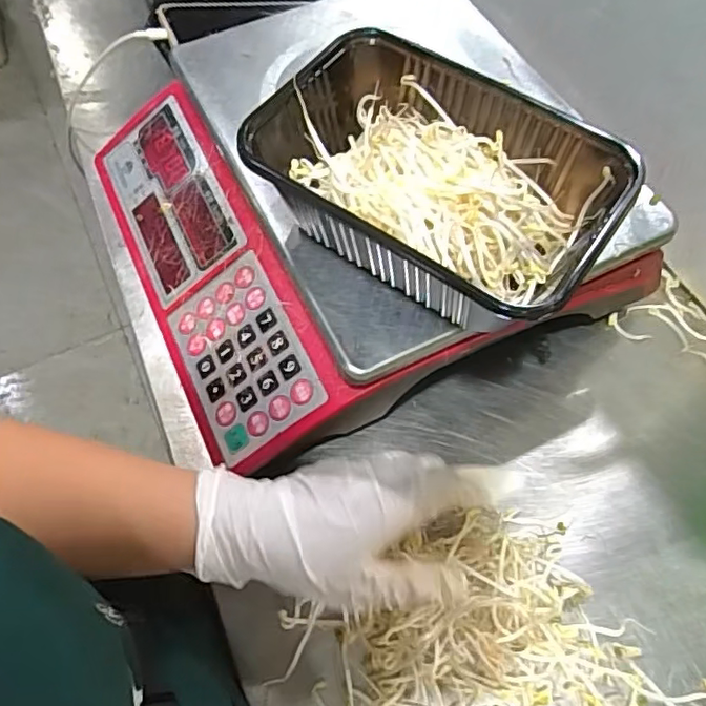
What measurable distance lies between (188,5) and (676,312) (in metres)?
0.49

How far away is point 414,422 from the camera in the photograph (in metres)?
0.42

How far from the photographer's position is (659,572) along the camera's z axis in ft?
1.23

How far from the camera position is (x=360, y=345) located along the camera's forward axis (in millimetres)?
331

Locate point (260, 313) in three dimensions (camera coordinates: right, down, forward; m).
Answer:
(-0.058, -0.025, 0.388)

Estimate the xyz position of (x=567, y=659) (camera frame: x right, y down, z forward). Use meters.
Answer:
(0.119, 0.170, 0.344)

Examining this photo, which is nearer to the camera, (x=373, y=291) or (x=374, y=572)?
(x=374, y=572)

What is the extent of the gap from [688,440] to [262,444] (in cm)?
28.2

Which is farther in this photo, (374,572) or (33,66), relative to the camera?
(33,66)

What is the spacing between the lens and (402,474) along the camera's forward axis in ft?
1.05

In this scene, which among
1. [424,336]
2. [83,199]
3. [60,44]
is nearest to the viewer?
[424,336]

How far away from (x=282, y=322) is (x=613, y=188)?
0.648ft

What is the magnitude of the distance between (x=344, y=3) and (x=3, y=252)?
4.765 feet

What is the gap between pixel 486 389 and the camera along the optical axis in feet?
1.43

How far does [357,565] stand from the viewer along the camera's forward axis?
0.29m

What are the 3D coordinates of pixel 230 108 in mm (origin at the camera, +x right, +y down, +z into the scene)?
(-83, -165, 418)

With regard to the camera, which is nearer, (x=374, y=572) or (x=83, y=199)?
(x=374, y=572)

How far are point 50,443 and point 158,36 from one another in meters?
0.38

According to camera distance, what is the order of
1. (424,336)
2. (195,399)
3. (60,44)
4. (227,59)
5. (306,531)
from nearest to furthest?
(306,531), (424,336), (195,399), (227,59), (60,44)

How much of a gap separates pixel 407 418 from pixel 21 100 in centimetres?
197.0

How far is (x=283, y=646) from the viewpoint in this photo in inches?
13.97

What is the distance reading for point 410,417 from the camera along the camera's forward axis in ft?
1.39

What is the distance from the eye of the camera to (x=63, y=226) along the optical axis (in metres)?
1.60
